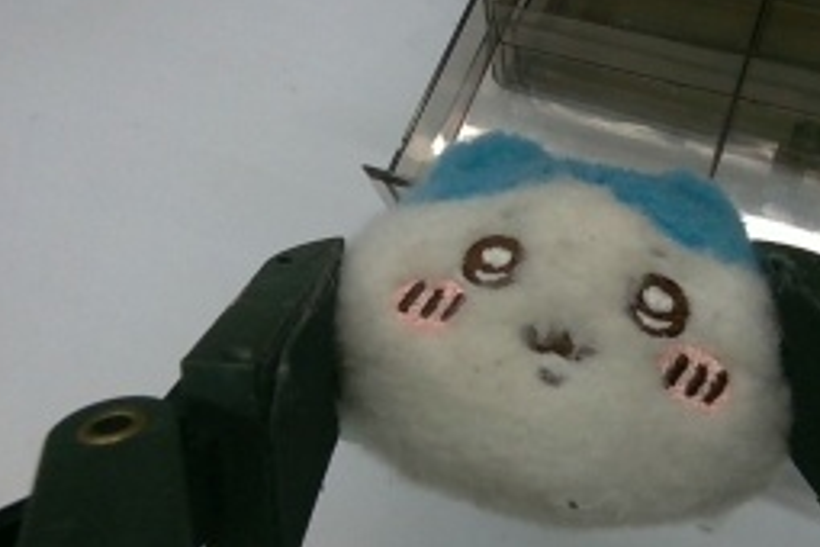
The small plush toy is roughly 50 millimeters across.
